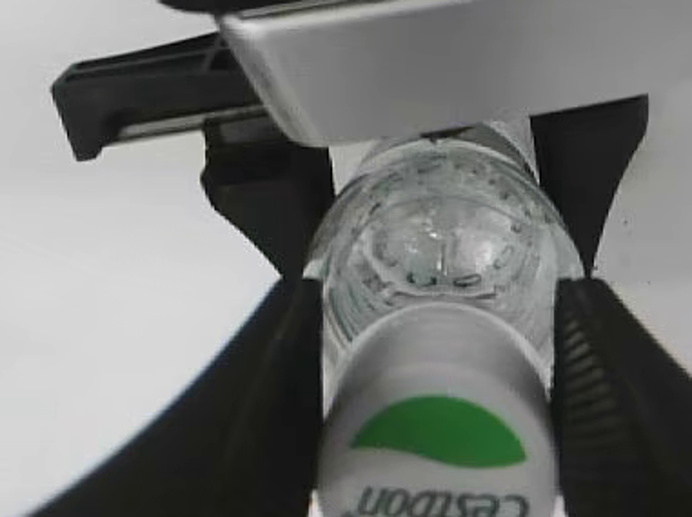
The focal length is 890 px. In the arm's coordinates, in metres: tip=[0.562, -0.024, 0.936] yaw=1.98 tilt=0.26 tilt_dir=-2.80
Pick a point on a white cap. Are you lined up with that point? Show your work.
White cap: at (433, 476)
Going straight down, the gripper lands at: (442, 347)
Offset right in the image ≈ -0.002 m
Offset up in the image ≈ -0.011 m
Image right, in the arm's axes = (cos(yaw), sin(yaw)) = (cos(1.98), sin(1.98)) = (-0.398, 0.917)
Image up, in the arm's axes = (-sin(yaw), cos(yaw)) = (-0.917, -0.398)
Move = offset right × image right + offset up × image up = -0.002 × (-0.398, 0.917) + (-0.011) × (-0.917, -0.398) = (0.011, 0.003) m
Goal = tip + move = (0.562, -0.024) + (0.011, 0.003) = (0.573, -0.021) m
Distance to move = √(0.011² + 0.003²) = 0.011 m
Lined up (within 0.02 m)? 0.011 < 0.02, so yes
